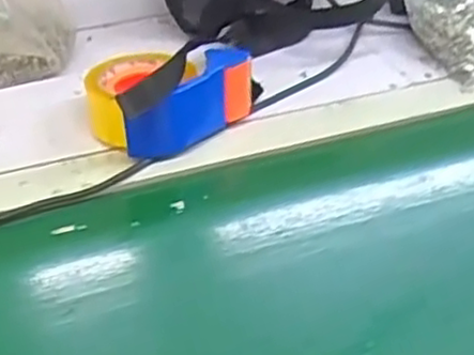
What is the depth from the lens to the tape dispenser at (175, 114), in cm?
71.3
